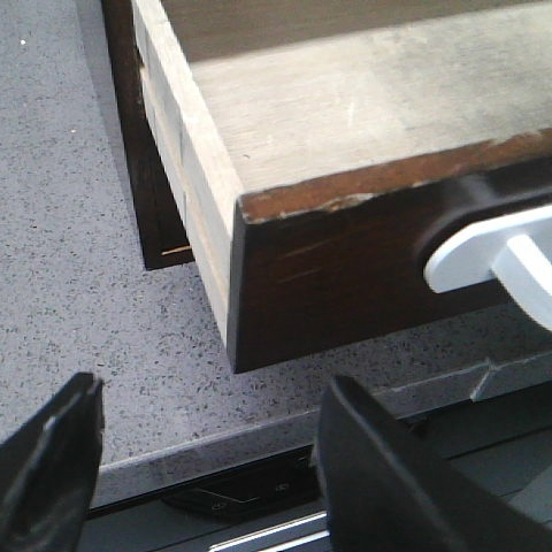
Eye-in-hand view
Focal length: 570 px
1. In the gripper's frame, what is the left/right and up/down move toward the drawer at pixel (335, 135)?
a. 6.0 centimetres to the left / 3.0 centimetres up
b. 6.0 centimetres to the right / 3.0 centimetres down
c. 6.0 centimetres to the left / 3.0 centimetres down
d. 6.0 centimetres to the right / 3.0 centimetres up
d
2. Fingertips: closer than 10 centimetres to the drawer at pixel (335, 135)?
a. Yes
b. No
b
